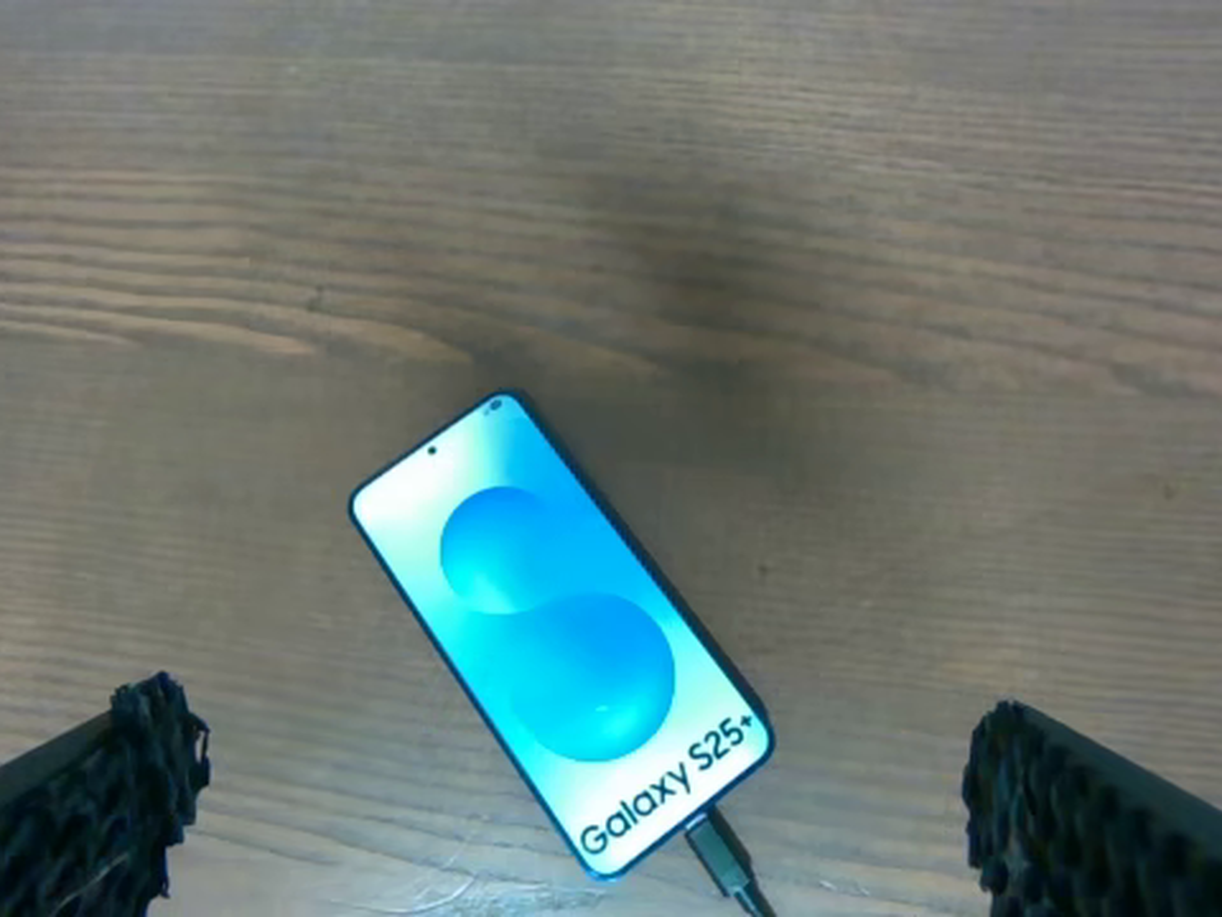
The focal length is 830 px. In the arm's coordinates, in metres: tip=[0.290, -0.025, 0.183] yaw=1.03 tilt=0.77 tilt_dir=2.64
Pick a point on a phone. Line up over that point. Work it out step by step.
Phone: at (617, 704)
Spot straight below the gripper: (595, 738)
Offset right in the picture ≈ 0.007 m
Offset up in the picture ≈ 0.010 m
Picture right, in the arm's axes = (cos(yaw), sin(yaw)) = (cos(1.03), sin(1.03)) = (0.515, 0.857)
Picture up, in the arm's axes = (-sin(yaw), cos(yaw)) = (-0.857, 0.515)
Move = offset right * picture right + offset up * picture up = 0.007 * (0.515, 0.857) + 0.010 * (-0.857, 0.515) = (-0.005, 0.011) m
Goal = tip + move = (0.290, -0.025) + (-0.005, 0.011) = (0.285, -0.014) m
Length of the move = sqrt((-0.005)^2 + 0.011^2) = 0.012 m
Lined up already (within 0.02 m)? 0.012 < 0.02, so yes
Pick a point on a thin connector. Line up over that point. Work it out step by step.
Thin connector: at (714, 841)
Spot straight below the gripper: (595, 738)
Offset right in the picture ≈ 0.037 m
Offset up in the picture ≈ -0.031 m
Picture right, in the arm's axes = (cos(yaw), sin(yaw)) = (cos(1.03), sin(1.03)) = (0.515, 0.857)
Picture up, in the arm's axes = (-sin(yaw), cos(yaw)) = (-0.857, 0.515)
Move = offset right * picture right + offset up * picture up = 0.037 * (0.515, 0.857) + (-0.031) * (-0.857, 0.515) = (0.046, 0.016) m
Goal = tip + move = (0.290, -0.025) + (0.046, 0.016) = (0.336, -0.009) m
Length of the move = sqrt(0.046^2 + 0.016^2) = 0.049 m
Lined up already (within 0.02 m)? 0.049 >= 0.02, so no
